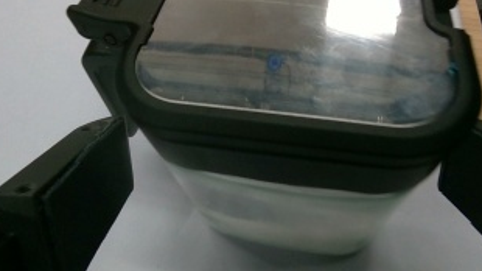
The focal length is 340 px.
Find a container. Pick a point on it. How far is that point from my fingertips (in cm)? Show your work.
Where the fingertips would meet: at (284, 130), depth ≈ 11.2 cm
Container: at (277, 55), depth ≈ 7.6 cm
Forward = object depth - fingertip depth = 7.6 - 11.2 = -3.6 cm
Right of the fingertips ≈ -0.4 cm
Down from the fingertips ≈ -1.9 cm
Straight-line distance = √(forward² + right² + down²) = √((-3.6)² + (-0.4)² + (-1.9)²) = 4.1 cm
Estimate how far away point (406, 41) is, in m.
0.076
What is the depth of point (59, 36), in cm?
21.5
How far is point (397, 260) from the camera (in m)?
0.125
